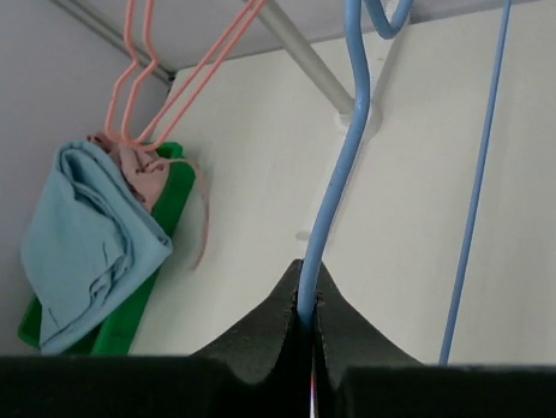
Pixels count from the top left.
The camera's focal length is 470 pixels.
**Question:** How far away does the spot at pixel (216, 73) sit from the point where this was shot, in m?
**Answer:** 0.884

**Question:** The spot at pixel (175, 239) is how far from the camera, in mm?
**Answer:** 766

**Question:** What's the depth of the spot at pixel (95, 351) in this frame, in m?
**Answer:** 0.687

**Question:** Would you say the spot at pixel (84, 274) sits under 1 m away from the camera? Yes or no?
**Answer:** Yes.

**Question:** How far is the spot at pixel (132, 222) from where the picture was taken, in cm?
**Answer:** 68.6

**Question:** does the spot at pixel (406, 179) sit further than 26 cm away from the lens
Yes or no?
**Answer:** Yes.

